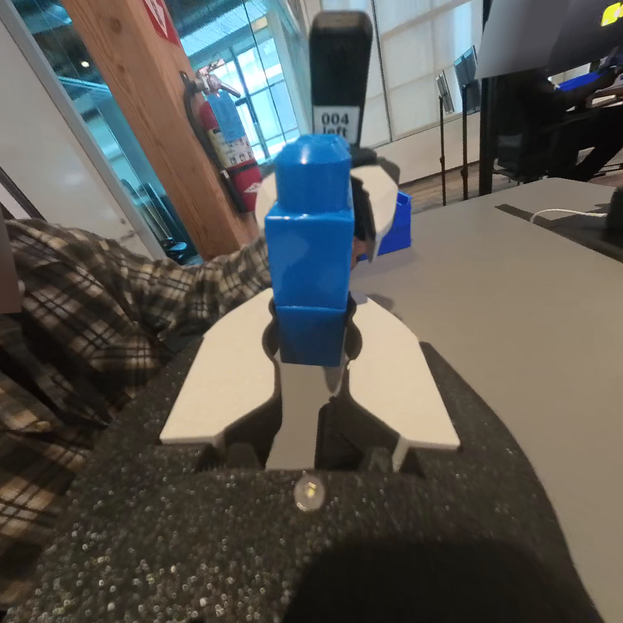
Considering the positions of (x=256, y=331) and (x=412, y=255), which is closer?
(x=256, y=331)

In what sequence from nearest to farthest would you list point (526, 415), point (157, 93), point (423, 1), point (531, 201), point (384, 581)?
point (384, 581) < point (526, 415) < point (531, 201) < point (157, 93) < point (423, 1)

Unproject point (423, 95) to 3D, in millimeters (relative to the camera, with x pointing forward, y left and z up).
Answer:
(4142, -1771, 3427)

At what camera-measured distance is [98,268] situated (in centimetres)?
36.2

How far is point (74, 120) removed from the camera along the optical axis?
5.944 feet

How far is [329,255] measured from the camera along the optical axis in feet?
0.31

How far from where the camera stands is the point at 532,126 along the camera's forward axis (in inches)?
68.42

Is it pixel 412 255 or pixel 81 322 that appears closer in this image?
pixel 81 322

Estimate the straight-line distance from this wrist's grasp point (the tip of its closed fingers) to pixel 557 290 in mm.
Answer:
355

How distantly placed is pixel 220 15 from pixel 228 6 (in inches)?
6.02

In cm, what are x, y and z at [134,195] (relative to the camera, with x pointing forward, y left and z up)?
(390.9, 264.3, 173.0)

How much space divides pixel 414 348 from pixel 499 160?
2872 millimetres

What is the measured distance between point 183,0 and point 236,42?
80.5 centimetres

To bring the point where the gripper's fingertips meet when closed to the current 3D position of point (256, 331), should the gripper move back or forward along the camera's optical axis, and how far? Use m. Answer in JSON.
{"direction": "back", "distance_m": 0.047}

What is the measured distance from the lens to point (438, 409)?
7.0 centimetres

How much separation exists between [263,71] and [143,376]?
507.3cm

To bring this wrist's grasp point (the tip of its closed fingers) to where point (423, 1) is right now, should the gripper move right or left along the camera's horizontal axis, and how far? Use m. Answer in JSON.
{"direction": "right", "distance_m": 1.547}

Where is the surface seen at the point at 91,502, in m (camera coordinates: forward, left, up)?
(0.051, 0.042, -0.037)

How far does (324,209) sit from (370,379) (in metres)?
0.06

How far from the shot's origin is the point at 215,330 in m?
0.10

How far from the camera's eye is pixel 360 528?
0.146ft

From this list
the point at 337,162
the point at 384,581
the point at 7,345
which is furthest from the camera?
the point at 7,345

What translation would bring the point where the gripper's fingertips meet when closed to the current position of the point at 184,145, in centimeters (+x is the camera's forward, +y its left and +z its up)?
(58.7, 35.5, 45.5)

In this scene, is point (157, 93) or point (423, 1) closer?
point (157, 93)

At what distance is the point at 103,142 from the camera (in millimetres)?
3489

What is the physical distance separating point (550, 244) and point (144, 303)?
636 mm

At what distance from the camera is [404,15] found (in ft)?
12.12
